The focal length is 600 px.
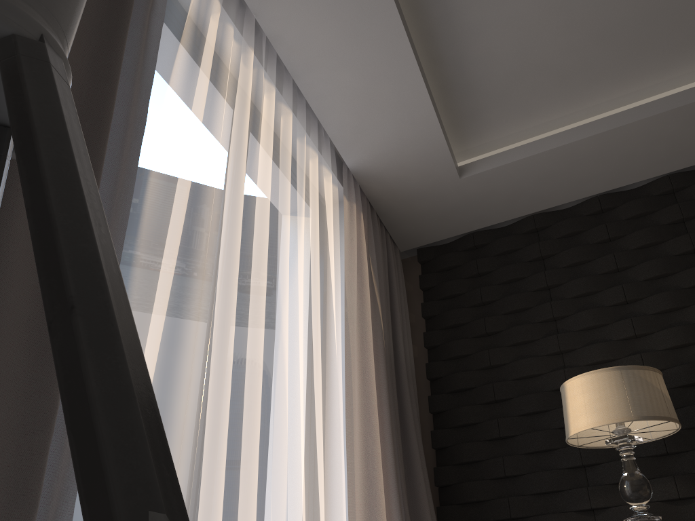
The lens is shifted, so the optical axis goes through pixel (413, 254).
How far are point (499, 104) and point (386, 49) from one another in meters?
0.81

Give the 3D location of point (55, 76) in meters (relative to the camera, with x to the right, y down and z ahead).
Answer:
(-0.19, -0.10, 0.32)

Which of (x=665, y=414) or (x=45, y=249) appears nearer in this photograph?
(x=45, y=249)

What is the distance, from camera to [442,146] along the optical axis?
122 inches

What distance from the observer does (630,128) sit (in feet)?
10.1

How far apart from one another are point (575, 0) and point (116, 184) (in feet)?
6.91

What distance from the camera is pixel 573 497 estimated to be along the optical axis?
290 cm

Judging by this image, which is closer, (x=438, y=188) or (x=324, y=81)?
(x=324, y=81)

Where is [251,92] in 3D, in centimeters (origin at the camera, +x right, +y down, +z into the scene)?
(-62, -63, 230)

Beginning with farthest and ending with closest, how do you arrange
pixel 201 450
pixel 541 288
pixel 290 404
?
1. pixel 541 288
2. pixel 290 404
3. pixel 201 450

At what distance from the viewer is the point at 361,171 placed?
324 centimetres

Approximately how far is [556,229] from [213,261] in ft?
7.65

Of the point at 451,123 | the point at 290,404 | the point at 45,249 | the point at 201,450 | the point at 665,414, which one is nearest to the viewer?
the point at 45,249

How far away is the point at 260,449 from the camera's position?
6.14 feet

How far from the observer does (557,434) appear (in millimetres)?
3075

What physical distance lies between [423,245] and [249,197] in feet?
6.87

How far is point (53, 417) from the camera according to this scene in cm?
92

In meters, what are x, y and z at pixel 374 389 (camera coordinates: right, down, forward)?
(-0.18, 0.63, 2.77)

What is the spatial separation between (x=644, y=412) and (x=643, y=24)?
5.67 ft

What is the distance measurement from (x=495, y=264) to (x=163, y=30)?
240 centimetres

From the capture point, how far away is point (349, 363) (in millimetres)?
2677

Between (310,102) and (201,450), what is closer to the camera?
(201,450)

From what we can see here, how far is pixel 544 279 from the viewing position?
11.4 ft
